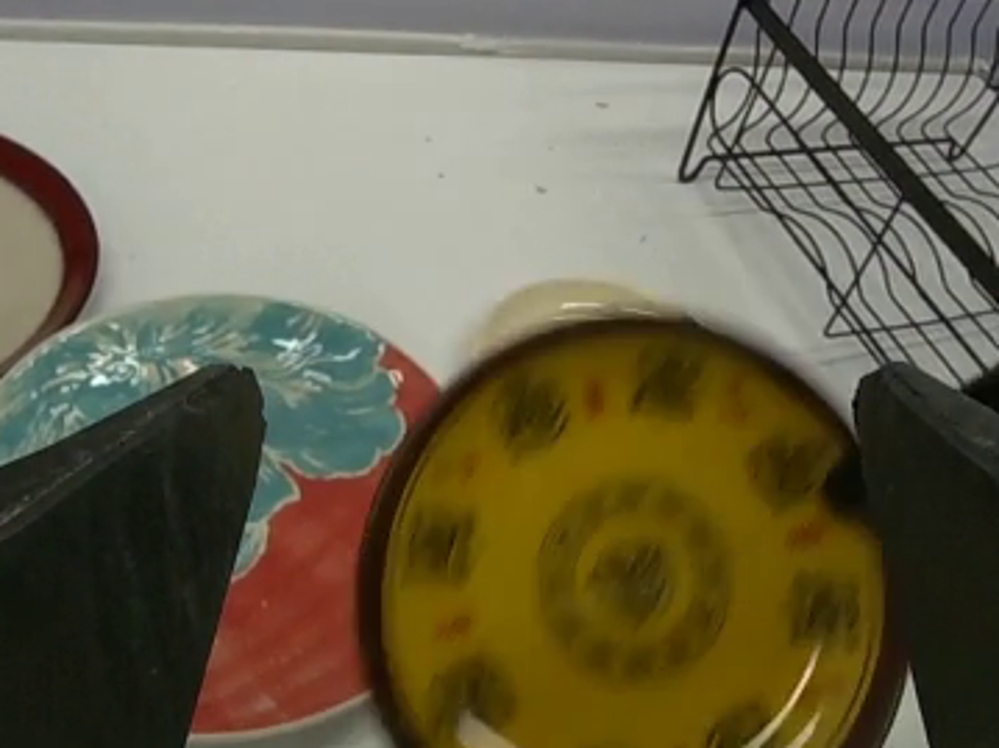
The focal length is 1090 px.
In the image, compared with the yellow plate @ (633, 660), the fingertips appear higher.
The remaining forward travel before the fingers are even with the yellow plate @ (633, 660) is 16 mm.
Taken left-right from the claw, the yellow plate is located 14 mm right.
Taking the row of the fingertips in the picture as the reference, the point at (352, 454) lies below it.
